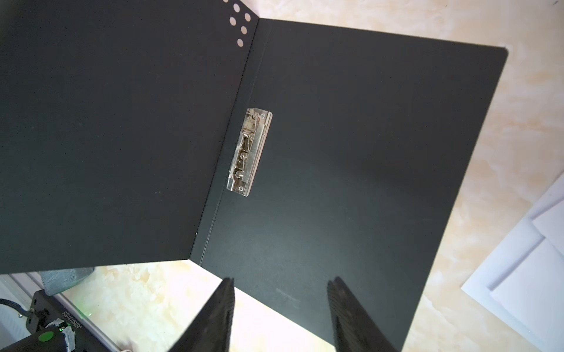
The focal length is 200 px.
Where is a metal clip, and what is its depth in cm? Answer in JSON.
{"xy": [257, 118], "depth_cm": 23.6}
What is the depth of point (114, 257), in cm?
17.5
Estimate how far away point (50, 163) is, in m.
0.126
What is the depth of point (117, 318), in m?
0.301
